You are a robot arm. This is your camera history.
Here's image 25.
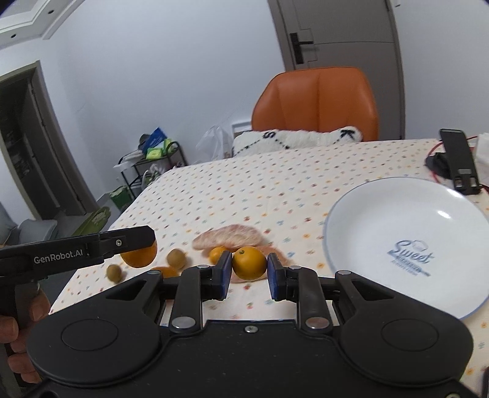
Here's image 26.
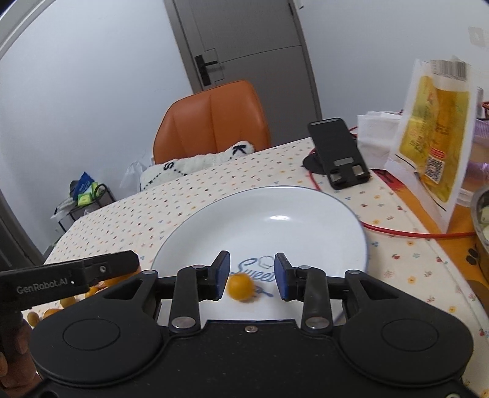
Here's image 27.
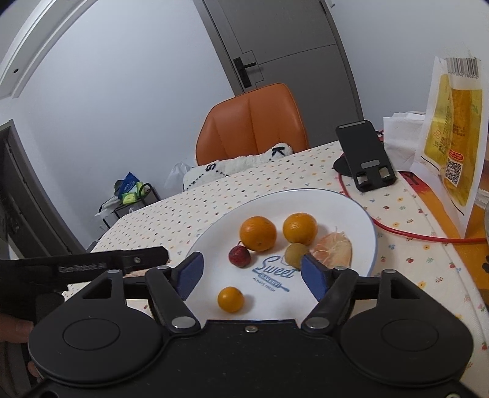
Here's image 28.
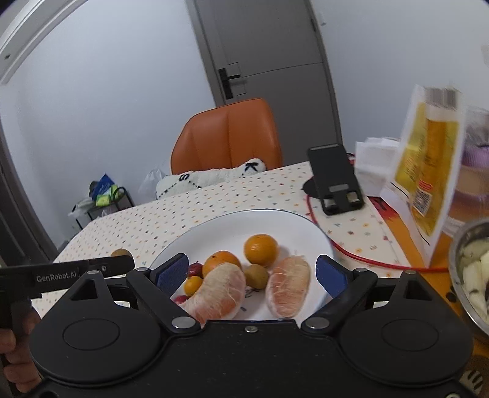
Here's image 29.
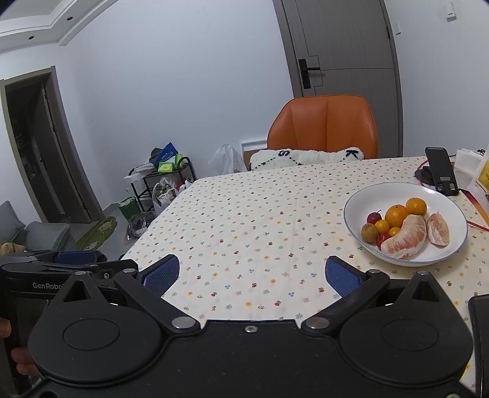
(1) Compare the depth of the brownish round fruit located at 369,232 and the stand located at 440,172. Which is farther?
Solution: The stand is the more distant one.
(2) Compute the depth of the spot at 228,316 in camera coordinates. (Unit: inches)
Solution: The depth is 10.1 in.
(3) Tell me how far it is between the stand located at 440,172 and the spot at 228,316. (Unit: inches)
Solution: Looks like 19.3 in.
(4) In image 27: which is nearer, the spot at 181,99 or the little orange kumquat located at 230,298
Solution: It looks like the little orange kumquat located at 230,298 is nearer.
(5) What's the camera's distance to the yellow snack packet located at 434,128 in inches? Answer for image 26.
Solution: I'd estimate 6.9 in.
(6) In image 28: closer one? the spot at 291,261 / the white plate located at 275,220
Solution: The spot at 291,261, I think.
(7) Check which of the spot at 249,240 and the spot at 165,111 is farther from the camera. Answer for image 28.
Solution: The spot at 165,111 is further away.
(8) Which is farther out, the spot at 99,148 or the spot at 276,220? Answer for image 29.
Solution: I'd go with the spot at 99,148.
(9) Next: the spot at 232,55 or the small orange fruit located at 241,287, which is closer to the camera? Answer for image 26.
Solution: Going with the small orange fruit located at 241,287.
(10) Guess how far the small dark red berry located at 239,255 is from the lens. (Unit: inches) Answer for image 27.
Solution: Approximately 10.0 in.
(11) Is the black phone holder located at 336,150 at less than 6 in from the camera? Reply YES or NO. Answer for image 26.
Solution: NO.
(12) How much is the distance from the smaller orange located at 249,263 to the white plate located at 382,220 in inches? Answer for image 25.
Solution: I'd say 8.0 in.
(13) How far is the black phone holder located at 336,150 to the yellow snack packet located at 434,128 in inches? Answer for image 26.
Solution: Just about 6.2 in.
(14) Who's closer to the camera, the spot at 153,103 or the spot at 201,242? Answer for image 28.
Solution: It's the spot at 201,242.
